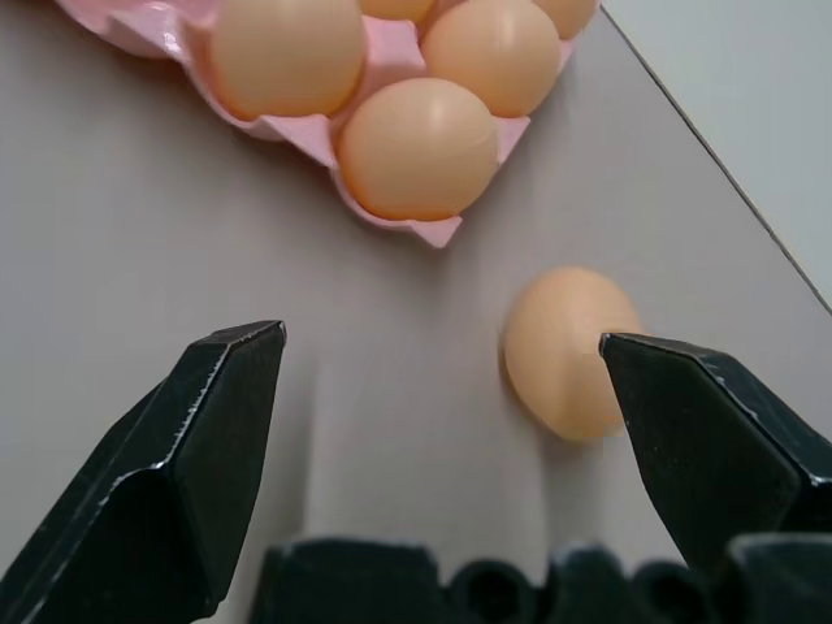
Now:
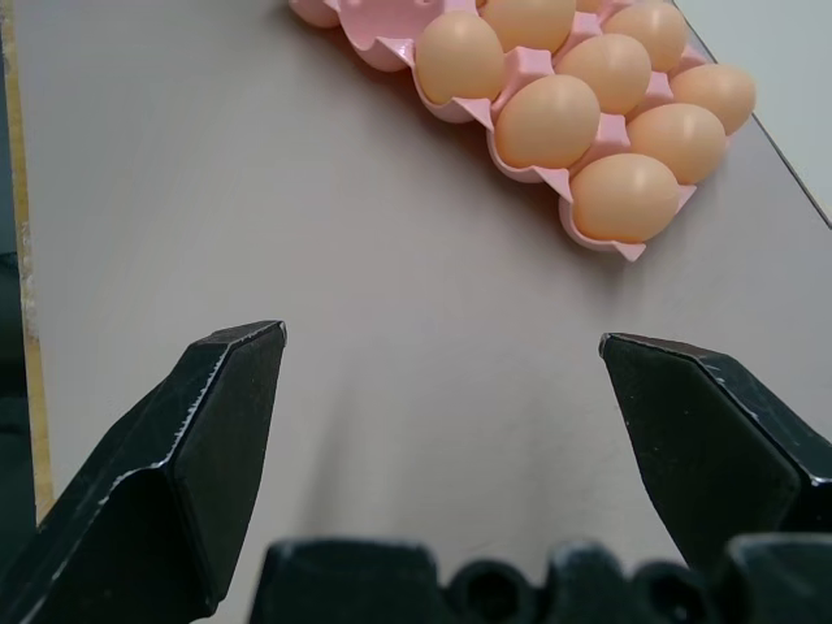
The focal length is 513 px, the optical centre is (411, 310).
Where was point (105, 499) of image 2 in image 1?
on the gripper
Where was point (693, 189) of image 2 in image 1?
[525, 122]
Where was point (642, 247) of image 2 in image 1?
[457, 221]
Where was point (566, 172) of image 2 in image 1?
[323, 120]
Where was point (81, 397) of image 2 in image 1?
out of view
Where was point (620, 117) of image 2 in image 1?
[407, 25]
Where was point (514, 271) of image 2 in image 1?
[276, 286]
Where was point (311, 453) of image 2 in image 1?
out of view
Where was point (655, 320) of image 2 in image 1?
[495, 322]
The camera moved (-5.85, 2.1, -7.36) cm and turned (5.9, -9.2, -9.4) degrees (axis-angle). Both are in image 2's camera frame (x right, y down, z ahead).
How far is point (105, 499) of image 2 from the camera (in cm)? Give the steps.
Match in image 1: it moves with the camera, so can't triangulate
Depth by eye ~ 5.2 cm
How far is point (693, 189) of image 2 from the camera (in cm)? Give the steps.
Match in image 1: (525, 122)
Lens distortion: small
Corrected for the turn = (525, 122) rotated by (-5.9, 9.2, 9.4) degrees = (636, 200)
Parallax in x = 636 - 693 = -57 px
Pixels from centre = 636 - 411 = 225 px
Depth = (focal length * move right - pixels from centre * move ahead) / parallax = (513 * (-5.85) - 225 * (-7.36)) / (-57) = (-3001.05 - (-1656)) / (-57) = -1345.05 / (-57) = 23.6 cm
